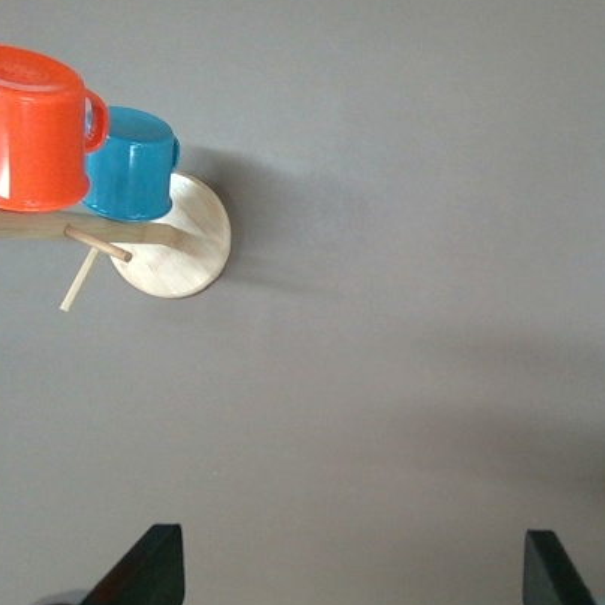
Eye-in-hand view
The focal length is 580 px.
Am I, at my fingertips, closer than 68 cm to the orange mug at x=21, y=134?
yes
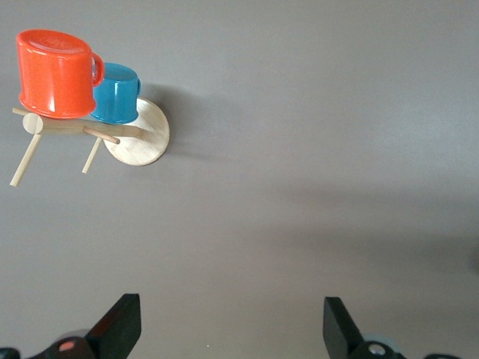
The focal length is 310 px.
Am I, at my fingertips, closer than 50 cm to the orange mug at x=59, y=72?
yes
